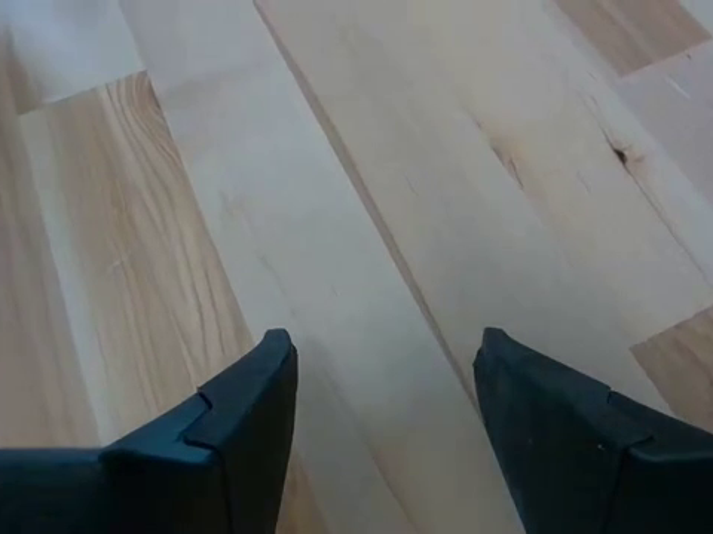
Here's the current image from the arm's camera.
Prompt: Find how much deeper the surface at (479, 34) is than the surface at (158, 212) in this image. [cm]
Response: 2.7

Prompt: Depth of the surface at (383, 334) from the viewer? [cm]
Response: 12.6

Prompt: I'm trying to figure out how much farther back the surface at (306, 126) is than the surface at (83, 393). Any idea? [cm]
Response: 3.2

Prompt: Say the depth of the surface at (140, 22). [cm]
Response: 16.8

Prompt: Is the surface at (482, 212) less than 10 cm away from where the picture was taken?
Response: no

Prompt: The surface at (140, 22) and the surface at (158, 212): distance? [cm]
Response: 7.9

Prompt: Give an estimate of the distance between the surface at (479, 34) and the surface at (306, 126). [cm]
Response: 6.9

